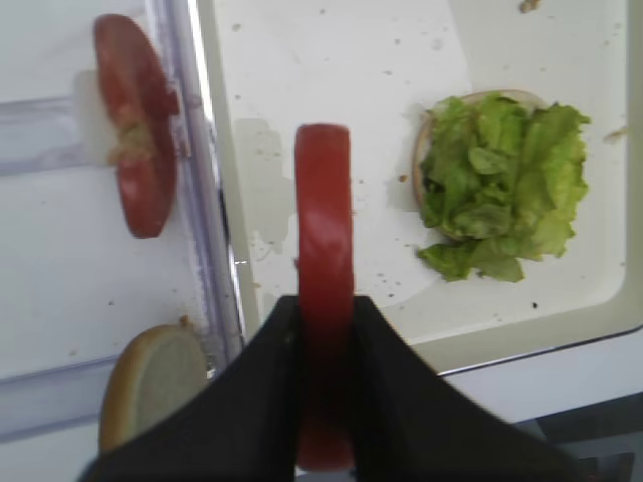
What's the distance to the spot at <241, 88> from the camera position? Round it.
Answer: Approx. 0.26 m.
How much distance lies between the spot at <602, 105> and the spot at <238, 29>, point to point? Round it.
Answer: Approx. 0.21 m.
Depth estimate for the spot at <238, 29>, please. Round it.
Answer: Approx. 0.25 m.
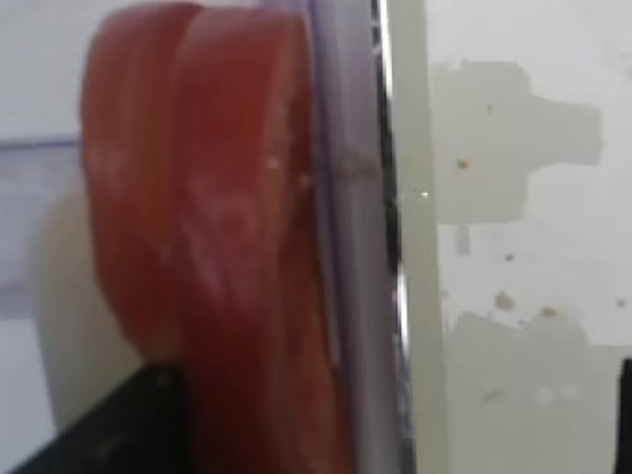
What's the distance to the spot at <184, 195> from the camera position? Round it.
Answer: Approx. 0.11 m.
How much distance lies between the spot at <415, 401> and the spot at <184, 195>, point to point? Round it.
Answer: Approx. 0.09 m.
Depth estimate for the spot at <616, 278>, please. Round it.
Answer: Approx. 0.18 m.
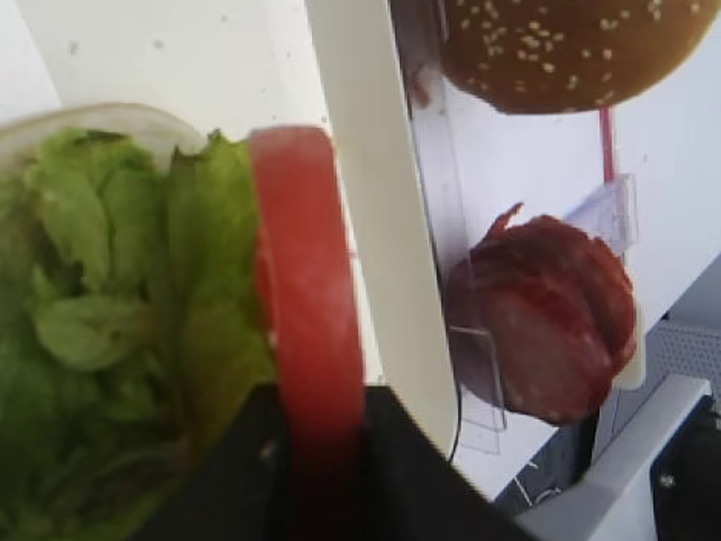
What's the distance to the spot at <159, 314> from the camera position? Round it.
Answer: Approx. 0.15 m.
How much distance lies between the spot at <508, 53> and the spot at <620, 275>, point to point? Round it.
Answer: Approx. 0.09 m.
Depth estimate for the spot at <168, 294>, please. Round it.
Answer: Approx. 0.16 m.
